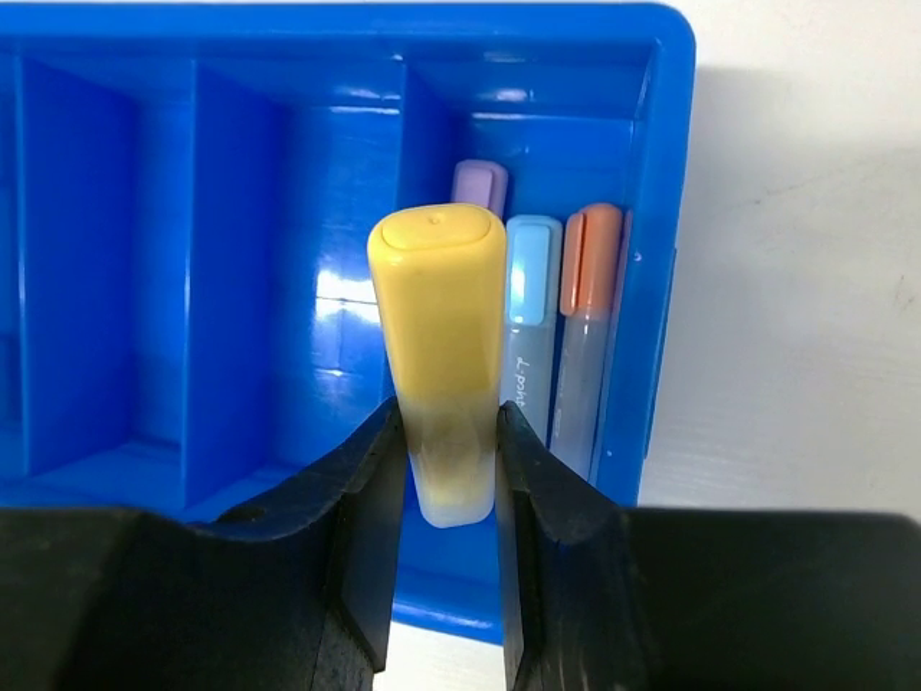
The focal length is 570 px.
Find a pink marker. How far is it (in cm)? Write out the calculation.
Position in the image: (481, 180)
Opposite edges: (453, 183), (506, 191)
Apparent span = √((506 − 453)² + (191 − 183)²) = 54 px
True span ≈ 2.2 cm
Distance = focal length × true span ÷ apparent span = 570 × 2.2 ÷ 54 = 23.2 cm
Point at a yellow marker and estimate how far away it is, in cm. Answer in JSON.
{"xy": [436, 258], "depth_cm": 10.0}
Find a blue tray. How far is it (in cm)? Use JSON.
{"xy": [206, 159], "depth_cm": 21.7}
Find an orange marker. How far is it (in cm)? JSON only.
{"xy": [593, 229], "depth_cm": 21.9}
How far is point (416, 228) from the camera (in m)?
0.103
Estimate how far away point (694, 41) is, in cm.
15.2
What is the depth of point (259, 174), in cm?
25.1
